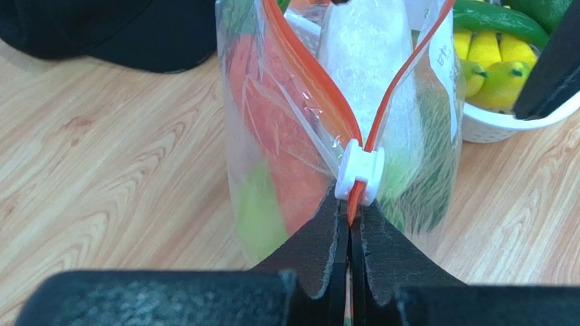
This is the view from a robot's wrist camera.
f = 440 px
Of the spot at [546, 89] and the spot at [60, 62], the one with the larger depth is the spot at [60, 62].
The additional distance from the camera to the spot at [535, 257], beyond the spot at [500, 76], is 0.067 metres.
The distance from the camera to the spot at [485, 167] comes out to 0.378 metres.
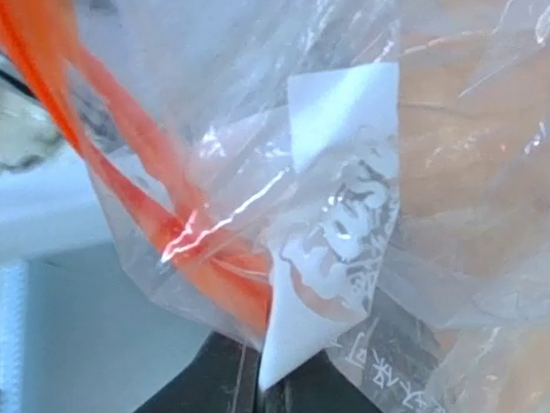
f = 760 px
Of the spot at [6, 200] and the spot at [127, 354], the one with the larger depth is the spot at [127, 354].
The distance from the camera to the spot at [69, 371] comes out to 0.825 metres.
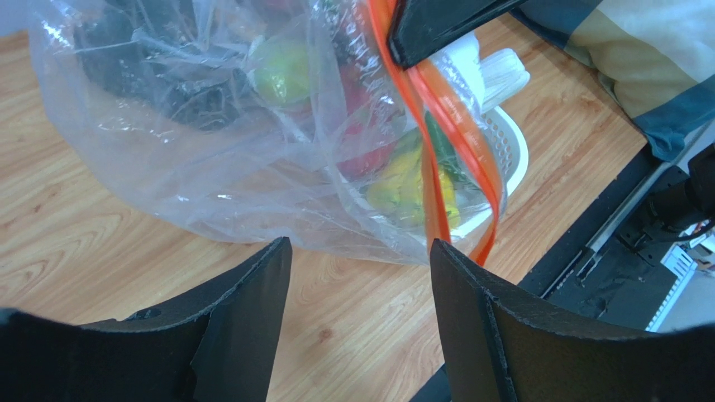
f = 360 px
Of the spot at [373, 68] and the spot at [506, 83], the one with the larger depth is the spot at [506, 83].
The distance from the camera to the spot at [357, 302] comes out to 0.433 metres.
